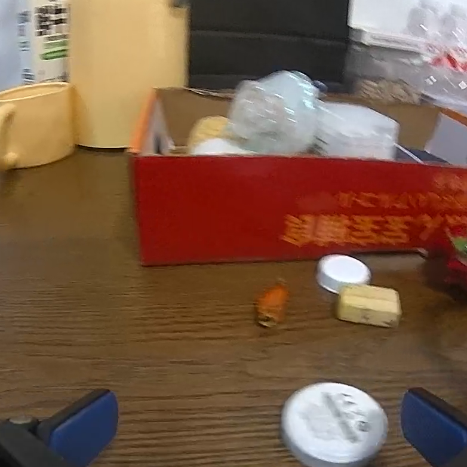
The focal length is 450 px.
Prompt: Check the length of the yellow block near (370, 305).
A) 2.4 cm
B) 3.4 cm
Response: B

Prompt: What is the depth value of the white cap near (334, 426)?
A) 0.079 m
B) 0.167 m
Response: B

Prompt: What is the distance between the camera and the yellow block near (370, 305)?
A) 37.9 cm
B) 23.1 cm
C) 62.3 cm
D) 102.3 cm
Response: B

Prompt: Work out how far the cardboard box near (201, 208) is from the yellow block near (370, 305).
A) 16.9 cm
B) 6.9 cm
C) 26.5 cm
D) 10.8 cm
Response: D

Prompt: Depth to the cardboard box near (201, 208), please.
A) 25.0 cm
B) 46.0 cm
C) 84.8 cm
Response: A

